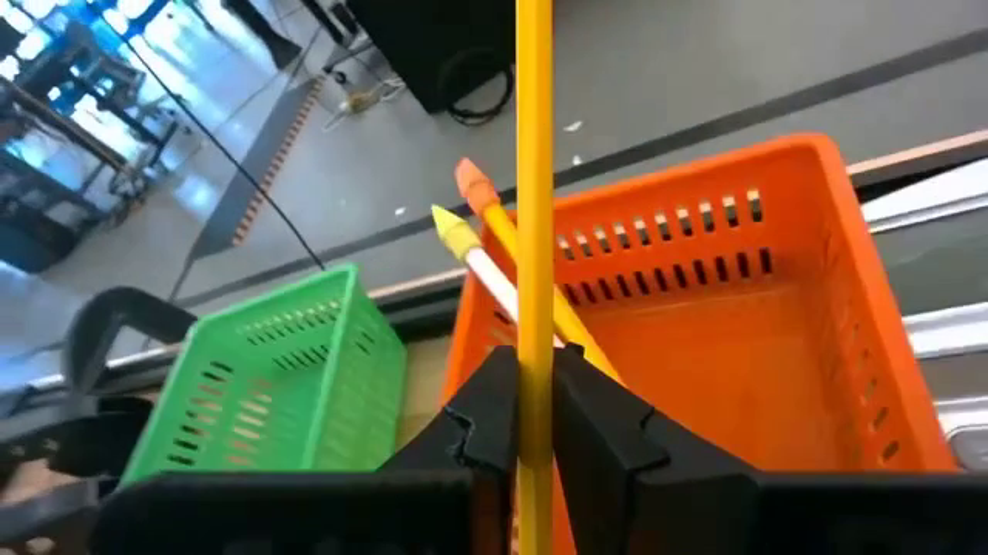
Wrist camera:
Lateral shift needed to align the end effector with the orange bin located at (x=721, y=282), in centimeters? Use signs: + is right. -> 7.3
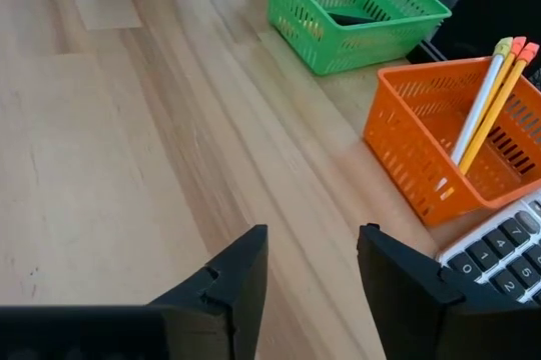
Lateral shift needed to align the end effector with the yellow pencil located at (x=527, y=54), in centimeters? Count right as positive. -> 19.1
